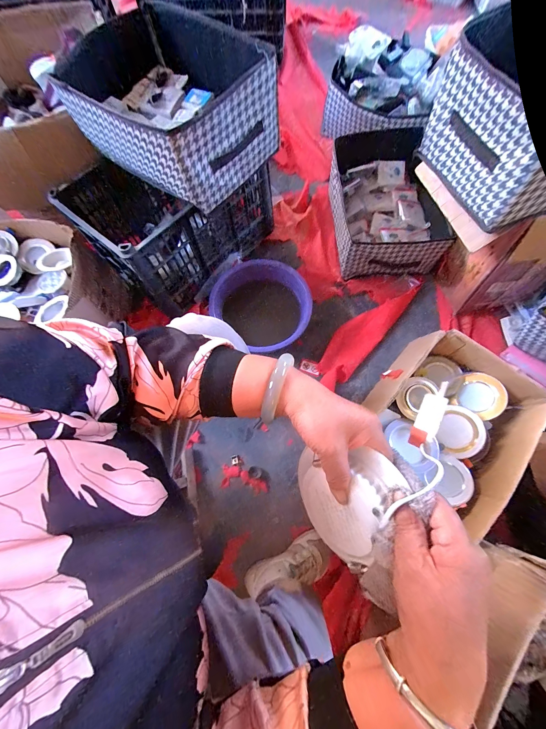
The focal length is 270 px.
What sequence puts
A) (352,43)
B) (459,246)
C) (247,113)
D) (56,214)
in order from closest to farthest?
(247,113) < (459,246) < (56,214) < (352,43)

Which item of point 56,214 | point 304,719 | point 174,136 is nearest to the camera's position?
point 304,719

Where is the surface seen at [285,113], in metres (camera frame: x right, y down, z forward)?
(0.056, -1.144, 1.248)

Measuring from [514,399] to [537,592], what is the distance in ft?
1.102

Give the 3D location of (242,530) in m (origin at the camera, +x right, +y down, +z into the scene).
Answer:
(-0.081, 0.440, 0.725)

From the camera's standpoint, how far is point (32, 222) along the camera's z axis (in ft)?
2.384

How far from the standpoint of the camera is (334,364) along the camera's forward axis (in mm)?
812

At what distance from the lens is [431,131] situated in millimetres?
588

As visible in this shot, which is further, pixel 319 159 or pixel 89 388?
pixel 319 159

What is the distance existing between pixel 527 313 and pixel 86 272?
4.126 ft

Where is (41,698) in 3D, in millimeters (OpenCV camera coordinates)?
(-114, 165, 135)

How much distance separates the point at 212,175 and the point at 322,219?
0.525 metres

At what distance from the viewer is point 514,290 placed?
0.770 metres

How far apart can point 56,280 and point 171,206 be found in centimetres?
45.3

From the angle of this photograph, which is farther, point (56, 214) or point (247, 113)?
point (56, 214)

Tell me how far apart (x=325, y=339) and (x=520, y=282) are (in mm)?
528

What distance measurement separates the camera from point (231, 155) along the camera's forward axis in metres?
0.596

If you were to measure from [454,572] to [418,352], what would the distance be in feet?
1.354

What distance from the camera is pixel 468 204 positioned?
0.564 metres

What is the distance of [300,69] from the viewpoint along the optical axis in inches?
50.05

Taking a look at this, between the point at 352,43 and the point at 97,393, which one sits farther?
the point at 352,43

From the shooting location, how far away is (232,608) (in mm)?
358

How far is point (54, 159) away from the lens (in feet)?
2.445
